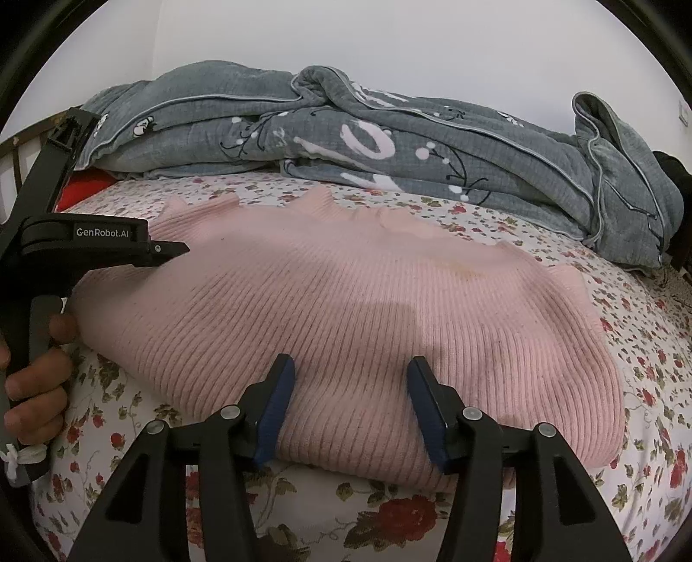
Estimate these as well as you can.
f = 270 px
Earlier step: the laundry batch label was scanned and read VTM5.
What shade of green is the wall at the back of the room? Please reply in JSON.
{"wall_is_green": false, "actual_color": "white"}
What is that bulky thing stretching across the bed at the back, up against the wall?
It is a bunched-up grey blanket with white patterns on it.
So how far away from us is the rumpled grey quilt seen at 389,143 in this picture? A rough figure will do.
The camera is 384 millimeters from the rumpled grey quilt seen at 389,143.
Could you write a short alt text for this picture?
A gripper's jaws reach toward a pink ribbed garment lying on a floral bedsheet, with a bunched grey blanket behind it.
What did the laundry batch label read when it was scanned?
The laundry batch label read VTM5.
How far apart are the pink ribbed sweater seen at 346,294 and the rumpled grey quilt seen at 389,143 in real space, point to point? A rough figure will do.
Approximately 348 millimeters.
